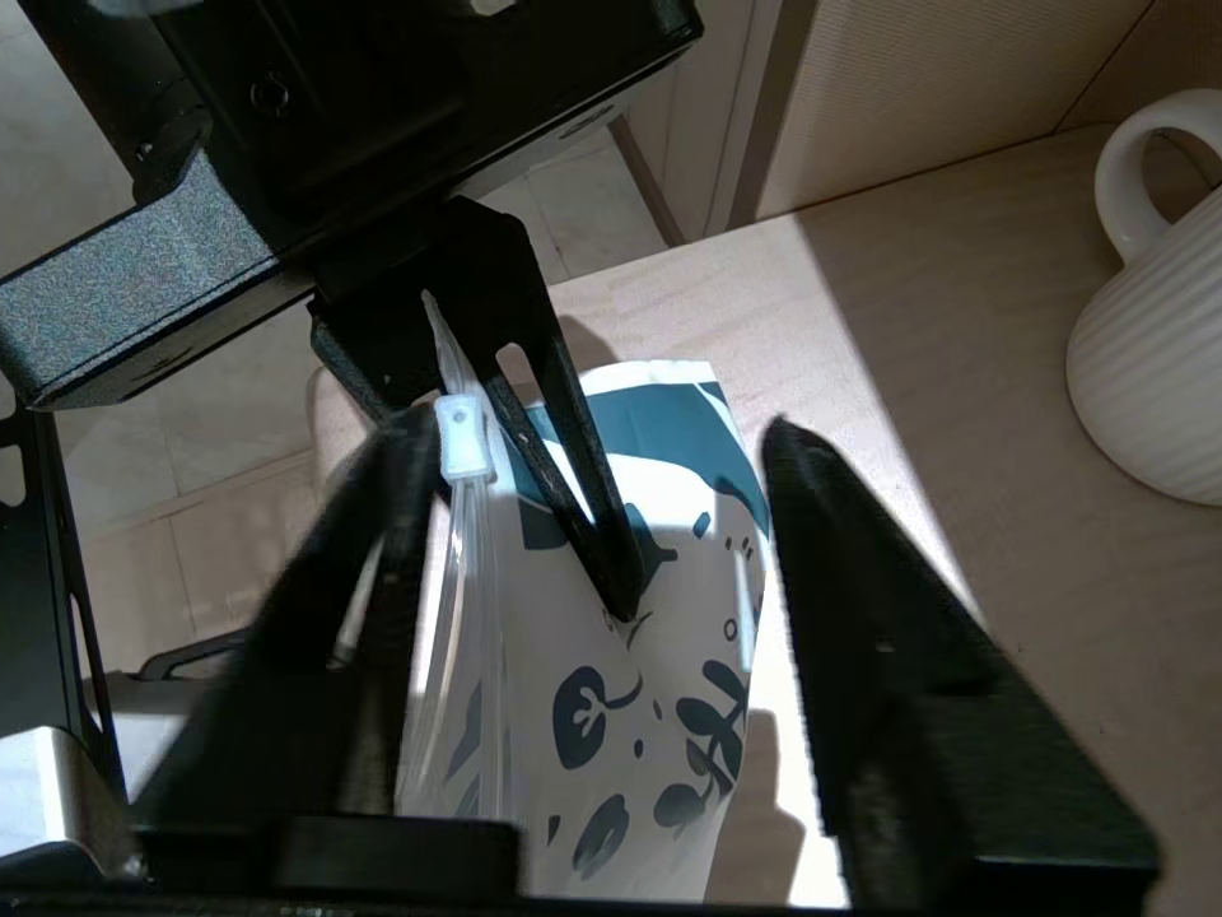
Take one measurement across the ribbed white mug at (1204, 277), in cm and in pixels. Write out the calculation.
True size ≈ 12.8 cm
Endpoints: (1204, 89), (1204, 504)
Size in pixels = 504 − 89 = 415 px
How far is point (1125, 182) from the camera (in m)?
0.271
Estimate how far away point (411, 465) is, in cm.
10.2
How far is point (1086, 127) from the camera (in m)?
0.322
